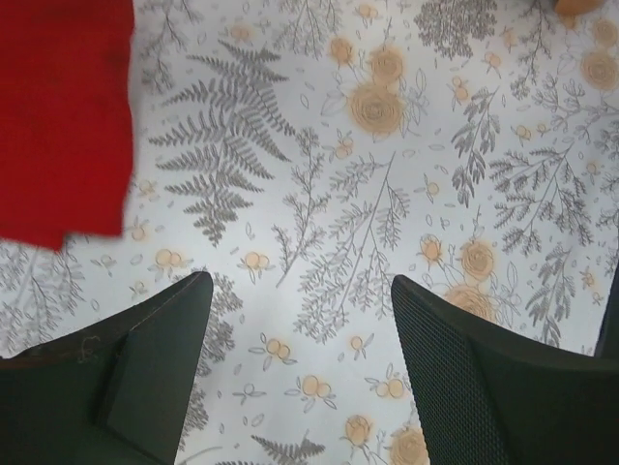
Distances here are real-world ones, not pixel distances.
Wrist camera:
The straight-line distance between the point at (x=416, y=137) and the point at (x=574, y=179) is 14cm.
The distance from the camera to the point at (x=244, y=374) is 25cm.
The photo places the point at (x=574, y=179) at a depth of 32cm.
